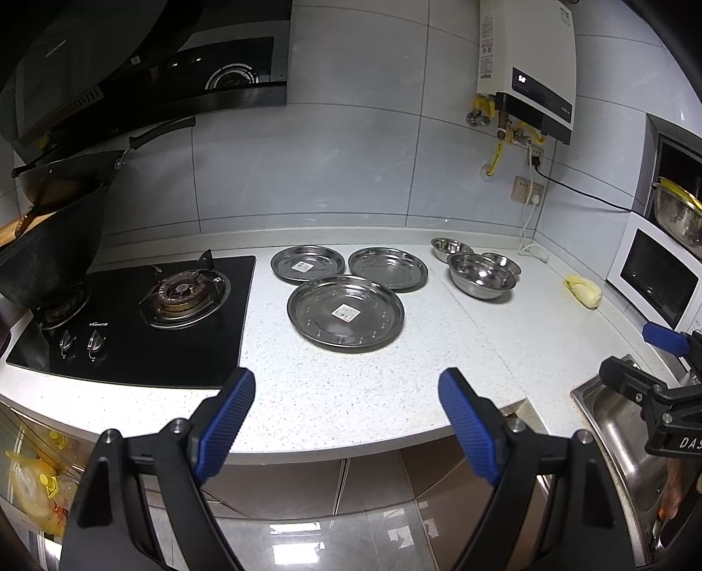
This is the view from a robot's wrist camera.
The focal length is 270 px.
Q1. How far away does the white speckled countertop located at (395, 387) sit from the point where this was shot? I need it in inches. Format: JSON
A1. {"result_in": 14.4}

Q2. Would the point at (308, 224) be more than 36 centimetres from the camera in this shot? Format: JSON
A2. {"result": true}

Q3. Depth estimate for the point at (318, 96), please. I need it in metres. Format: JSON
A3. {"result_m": 0.503}

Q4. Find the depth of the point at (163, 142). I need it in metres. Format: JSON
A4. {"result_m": 0.475}

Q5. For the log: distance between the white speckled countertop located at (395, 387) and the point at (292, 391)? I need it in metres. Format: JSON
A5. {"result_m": 0.144}

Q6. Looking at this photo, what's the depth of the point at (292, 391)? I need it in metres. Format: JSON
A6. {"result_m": 0.351}

